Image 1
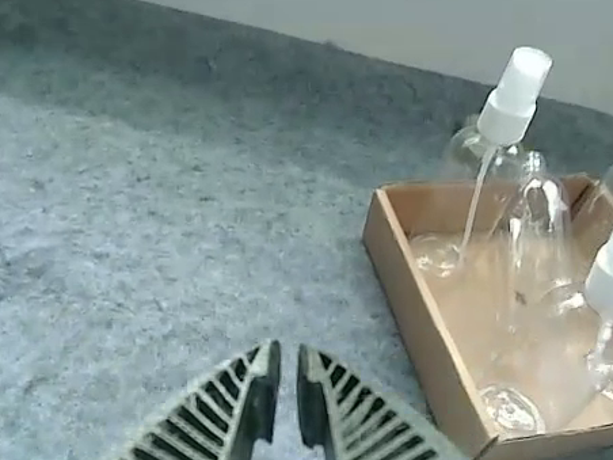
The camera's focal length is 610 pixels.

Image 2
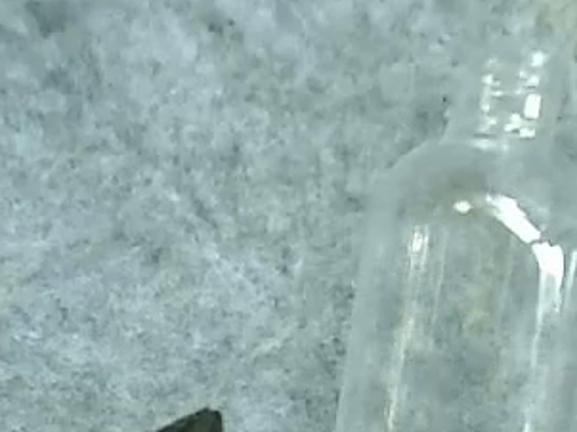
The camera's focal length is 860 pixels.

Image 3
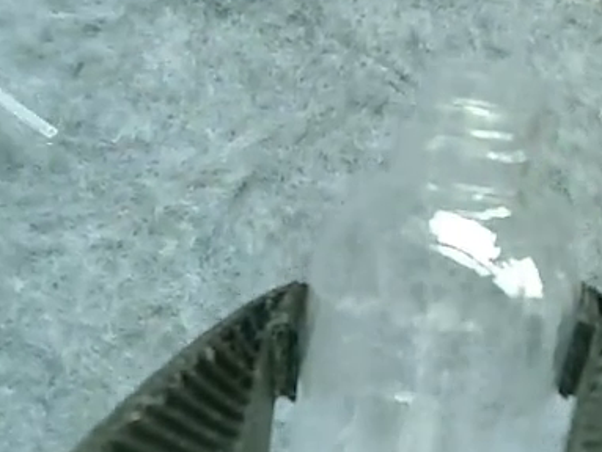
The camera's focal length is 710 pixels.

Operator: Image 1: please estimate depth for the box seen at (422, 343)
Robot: Close to 303mm.
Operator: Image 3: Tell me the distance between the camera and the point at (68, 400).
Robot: The point at (68, 400) sits about 186mm away.
